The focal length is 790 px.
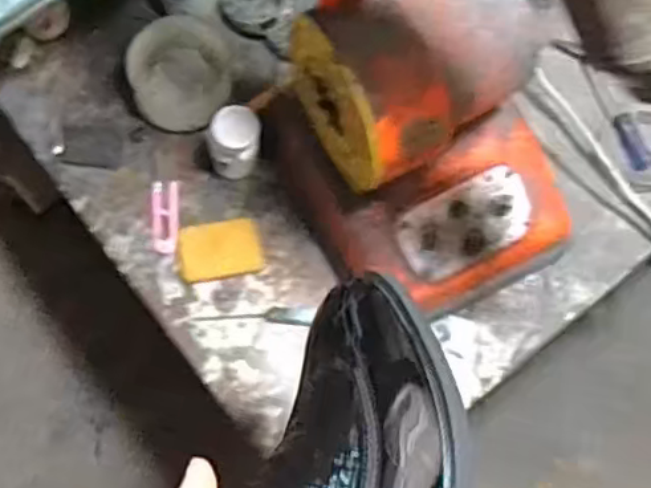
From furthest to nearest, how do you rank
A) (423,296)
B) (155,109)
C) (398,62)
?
(155,109)
(423,296)
(398,62)

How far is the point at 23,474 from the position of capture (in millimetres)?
1003

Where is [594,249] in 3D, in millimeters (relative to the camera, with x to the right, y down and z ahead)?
(231, 4, 711)

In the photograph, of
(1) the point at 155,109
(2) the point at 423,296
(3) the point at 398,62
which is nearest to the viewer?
(3) the point at 398,62

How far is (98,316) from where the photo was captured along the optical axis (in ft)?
3.440

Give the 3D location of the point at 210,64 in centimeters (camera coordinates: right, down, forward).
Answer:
(-10.8, -16.8, 72.5)

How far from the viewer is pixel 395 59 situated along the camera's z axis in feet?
1.715

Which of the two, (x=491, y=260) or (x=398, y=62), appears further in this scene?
(x=491, y=260)

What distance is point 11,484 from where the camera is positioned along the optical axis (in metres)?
0.998

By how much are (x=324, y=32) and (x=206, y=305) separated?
275 mm

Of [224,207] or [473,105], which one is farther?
[224,207]

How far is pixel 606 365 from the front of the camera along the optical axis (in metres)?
1.043

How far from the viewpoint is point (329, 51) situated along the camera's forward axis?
1.726 feet

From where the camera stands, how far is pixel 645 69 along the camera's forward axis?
0.349m

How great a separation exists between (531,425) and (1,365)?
0.693 m

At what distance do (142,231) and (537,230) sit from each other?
335mm

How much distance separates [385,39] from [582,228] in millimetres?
294

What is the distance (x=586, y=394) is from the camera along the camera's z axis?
104.3cm

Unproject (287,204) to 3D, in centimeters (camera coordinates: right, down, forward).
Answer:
(-3.5, -3.6, 71.4)

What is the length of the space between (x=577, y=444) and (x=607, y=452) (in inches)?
1.47

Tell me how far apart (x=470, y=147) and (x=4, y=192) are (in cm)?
68.0

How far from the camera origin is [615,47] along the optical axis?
34.4cm

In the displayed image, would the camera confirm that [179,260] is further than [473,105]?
Yes
